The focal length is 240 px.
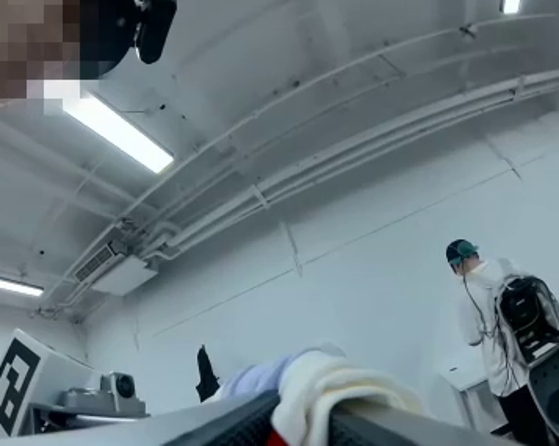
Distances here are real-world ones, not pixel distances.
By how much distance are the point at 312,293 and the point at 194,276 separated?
4.982 feet

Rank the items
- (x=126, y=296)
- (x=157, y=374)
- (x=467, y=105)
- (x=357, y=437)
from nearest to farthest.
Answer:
(x=357, y=437) → (x=467, y=105) → (x=157, y=374) → (x=126, y=296)

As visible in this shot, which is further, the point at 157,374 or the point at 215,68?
the point at 157,374

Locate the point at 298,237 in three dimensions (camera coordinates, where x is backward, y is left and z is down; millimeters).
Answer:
(-2452, -194, 144)

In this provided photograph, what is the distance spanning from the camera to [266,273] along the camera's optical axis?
2.41m

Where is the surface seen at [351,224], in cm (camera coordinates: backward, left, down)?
(-228.0, -70.8, 0.4)

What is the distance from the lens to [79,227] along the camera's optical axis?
8.343 feet

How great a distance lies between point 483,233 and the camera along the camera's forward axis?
171.9 cm

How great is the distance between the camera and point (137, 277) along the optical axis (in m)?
2.76

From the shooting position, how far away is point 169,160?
66.66 inches

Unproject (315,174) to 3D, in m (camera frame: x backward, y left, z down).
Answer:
(-2.143, -0.320, -0.444)

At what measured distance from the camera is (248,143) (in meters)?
2.75

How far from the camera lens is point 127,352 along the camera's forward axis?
9.055ft

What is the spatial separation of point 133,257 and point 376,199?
2712mm

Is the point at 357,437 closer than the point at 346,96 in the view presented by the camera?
Yes

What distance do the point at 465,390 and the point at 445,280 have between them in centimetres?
97.8

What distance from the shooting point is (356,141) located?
1.97 meters

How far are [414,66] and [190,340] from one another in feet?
13.17

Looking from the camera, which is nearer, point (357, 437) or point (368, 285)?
point (357, 437)

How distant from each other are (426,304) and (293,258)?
1.32 meters

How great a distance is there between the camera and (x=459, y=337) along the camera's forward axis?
1.44 m

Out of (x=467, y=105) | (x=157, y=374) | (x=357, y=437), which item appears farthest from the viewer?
(x=157, y=374)

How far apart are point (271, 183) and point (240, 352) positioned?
5.486ft
